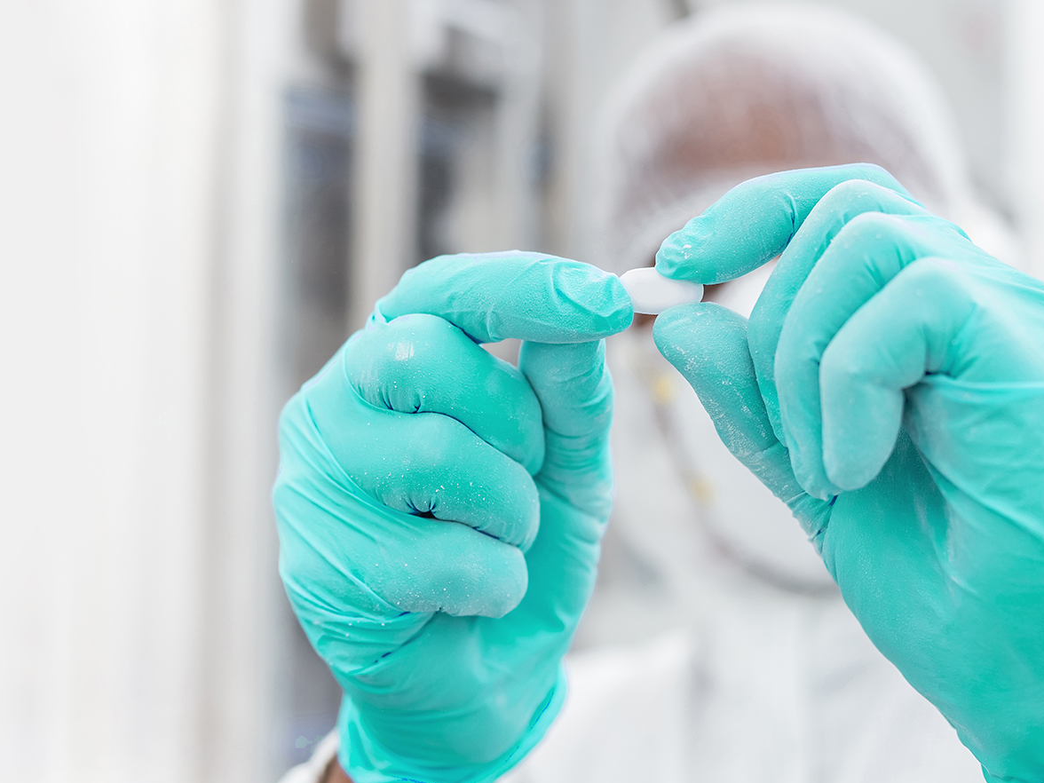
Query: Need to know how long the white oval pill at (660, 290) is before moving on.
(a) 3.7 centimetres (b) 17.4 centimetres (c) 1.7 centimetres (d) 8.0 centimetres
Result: (c) 1.7 centimetres
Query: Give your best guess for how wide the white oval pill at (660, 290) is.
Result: 0.8 centimetres
